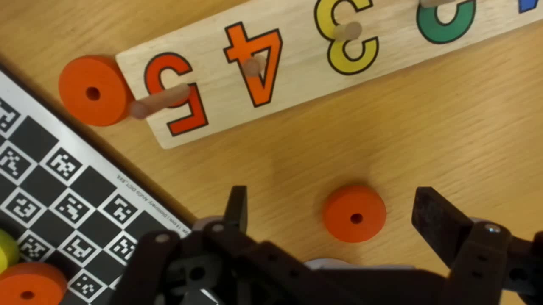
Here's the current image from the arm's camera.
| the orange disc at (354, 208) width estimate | 1.5 inches |
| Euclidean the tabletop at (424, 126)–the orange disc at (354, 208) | 2.4 inches |
